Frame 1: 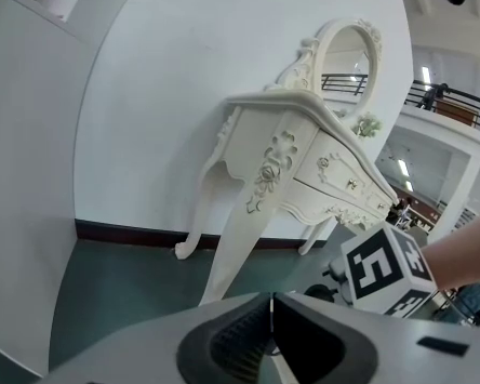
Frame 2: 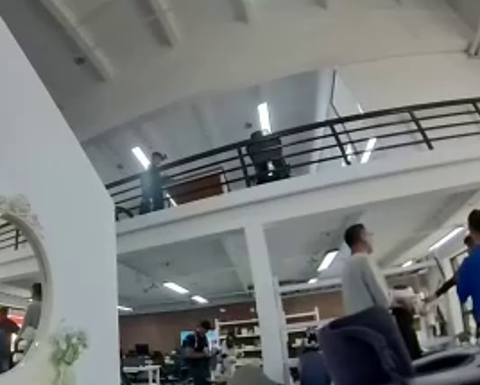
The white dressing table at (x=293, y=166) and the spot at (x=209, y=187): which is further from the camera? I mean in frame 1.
spot at (x=209, y=187)
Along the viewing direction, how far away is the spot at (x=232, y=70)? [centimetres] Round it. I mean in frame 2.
478
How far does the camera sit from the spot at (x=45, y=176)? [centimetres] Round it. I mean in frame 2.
105
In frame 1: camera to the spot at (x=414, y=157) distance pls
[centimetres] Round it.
270
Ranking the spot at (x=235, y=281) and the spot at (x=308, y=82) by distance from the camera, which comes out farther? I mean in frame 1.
spot at (x=235, y=281)
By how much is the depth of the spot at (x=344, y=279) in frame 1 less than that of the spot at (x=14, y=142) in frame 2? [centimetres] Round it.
76
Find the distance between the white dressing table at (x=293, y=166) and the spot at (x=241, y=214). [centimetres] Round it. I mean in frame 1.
15
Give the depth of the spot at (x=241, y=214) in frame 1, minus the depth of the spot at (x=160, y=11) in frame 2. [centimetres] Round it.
-385
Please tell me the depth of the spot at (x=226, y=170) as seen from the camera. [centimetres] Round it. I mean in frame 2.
411
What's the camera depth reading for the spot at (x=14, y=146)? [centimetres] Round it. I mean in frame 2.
89
